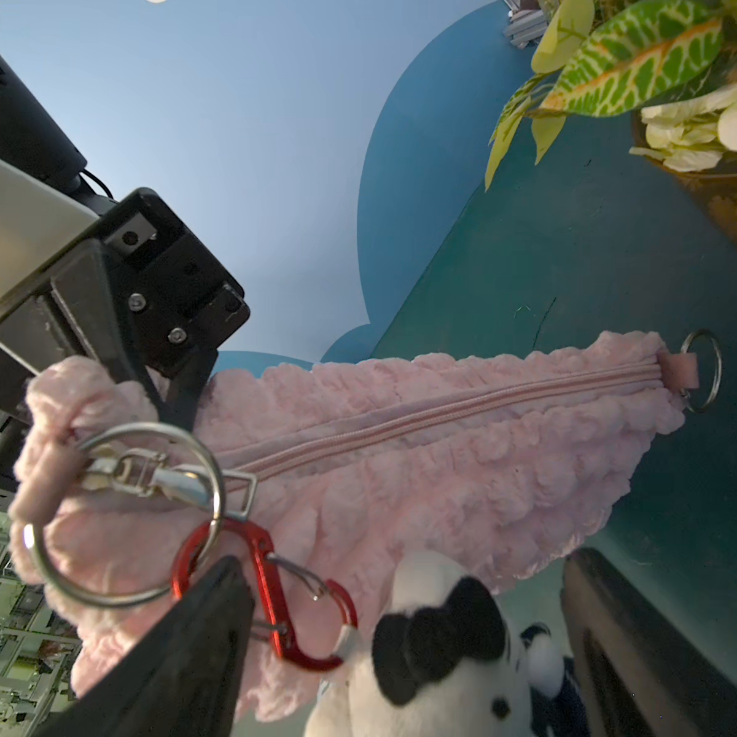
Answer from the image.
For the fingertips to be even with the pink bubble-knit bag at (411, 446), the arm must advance 0.072 metres.
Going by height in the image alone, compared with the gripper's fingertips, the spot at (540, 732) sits lower.
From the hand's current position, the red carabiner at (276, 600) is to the left.
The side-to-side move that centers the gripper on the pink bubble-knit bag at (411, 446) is 0.005 metres to the right.
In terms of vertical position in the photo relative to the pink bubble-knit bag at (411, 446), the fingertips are further down.
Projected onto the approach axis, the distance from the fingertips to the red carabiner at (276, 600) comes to 0.013 metres.
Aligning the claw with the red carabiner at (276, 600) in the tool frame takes 0.035 metres to the left and 0.027 metres down.
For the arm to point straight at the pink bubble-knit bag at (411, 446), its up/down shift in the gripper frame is 0.023 metres down.
